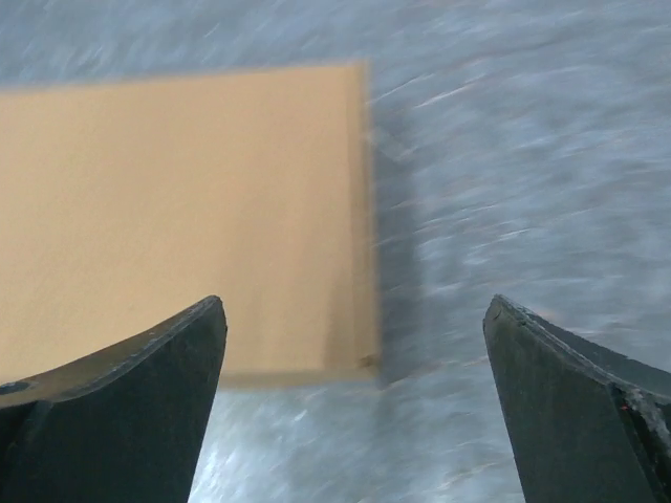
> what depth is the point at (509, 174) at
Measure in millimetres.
Roughly 300 mm.
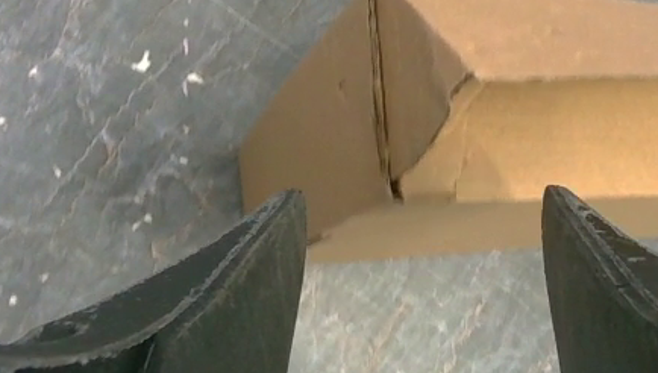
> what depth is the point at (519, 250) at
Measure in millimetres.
Roughly 376 mm.
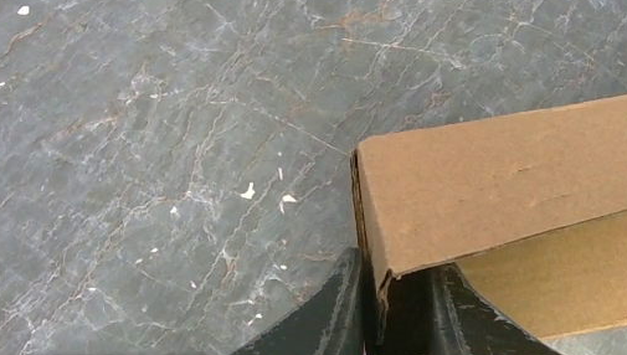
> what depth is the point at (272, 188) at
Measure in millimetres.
Roughly 343 mm.
